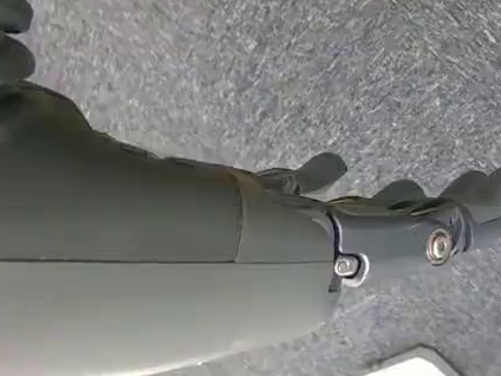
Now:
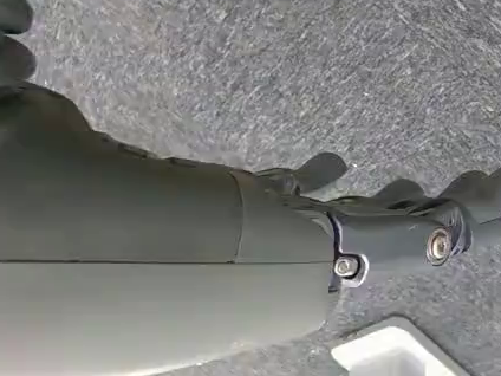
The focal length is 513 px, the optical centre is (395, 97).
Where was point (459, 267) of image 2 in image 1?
[487, 299]
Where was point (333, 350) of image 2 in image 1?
out of view
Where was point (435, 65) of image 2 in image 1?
[464, 96]
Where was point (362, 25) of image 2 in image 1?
[391, 56]
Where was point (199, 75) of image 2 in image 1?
[229, 102]
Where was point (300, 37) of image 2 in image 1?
[329, 66]
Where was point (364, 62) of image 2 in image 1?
[393, 92]
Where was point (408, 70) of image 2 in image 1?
[437, 101]
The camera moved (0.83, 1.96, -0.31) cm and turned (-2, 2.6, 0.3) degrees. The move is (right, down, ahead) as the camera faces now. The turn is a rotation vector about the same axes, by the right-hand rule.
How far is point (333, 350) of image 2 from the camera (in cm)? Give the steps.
Same point in image 1: out of view, so can't triangulate
Depth ≈ 122.9 cm
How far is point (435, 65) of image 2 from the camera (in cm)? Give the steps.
Same point in image 1: (464, 96)
Lens distortion: small
Corrected for the turn = (464, 96) rotated by (2, -2.6, -0.3) degrees = (440, 78)
Disparity in y = 78 - 65 = 13 px
Pixels from centre = 78 - 97 = -19 px
Depth = (focal length · move down - pixels from centre · move ahead) / disparity = (513 · 1.96 - (-19) · (-0.31)) / 13 = (1005.48 - 5.89) / 13 = 999.59 / 13 = 76.9 cm
